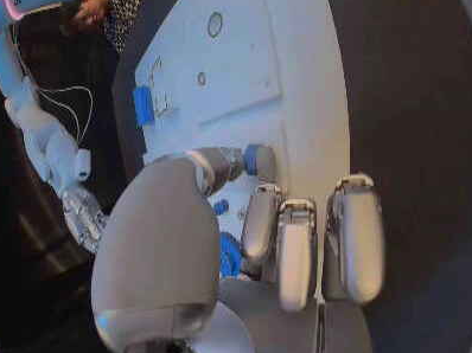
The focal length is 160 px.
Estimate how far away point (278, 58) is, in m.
0.116
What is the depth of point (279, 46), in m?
0.112
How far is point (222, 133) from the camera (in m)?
0.172
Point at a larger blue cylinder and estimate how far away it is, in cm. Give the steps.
Position in the image: (144, 107)
Edges: (142, 87), (146, 124)
Apparent span = √((146 - 142)² + (124 - 87)²) = 37 px
Actual span ≈ 5.8 cm
Distance from the camera = focal length × actual span / apparent span = 160 × 5.8 / 37 = 25.1 cm
